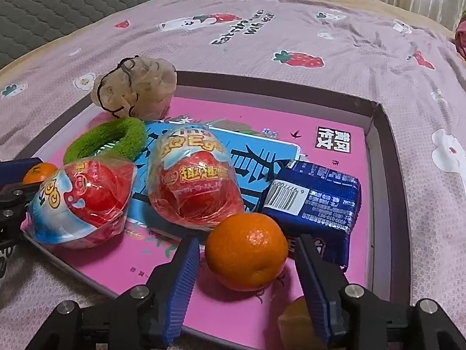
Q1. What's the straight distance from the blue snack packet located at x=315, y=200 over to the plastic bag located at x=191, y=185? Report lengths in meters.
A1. 0.067 meters

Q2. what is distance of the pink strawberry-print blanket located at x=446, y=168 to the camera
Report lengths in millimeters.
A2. 199 millimeters

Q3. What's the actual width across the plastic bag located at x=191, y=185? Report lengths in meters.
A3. 0.051 meters

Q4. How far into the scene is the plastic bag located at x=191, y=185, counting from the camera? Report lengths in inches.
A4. 5.0 inches

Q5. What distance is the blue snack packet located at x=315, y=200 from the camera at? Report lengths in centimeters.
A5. 13.9 centimeters

